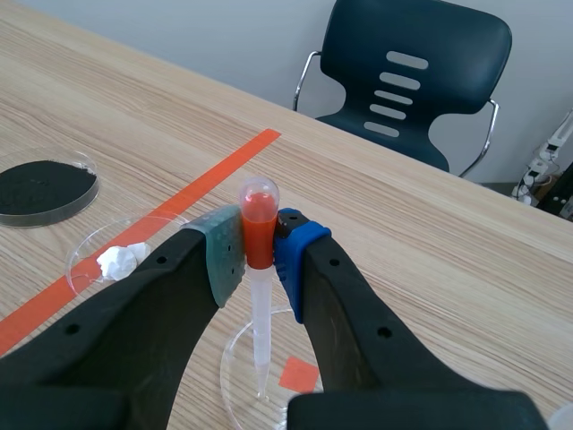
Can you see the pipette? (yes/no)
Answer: yes
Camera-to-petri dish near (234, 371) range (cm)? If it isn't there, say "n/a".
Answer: 20.7cm
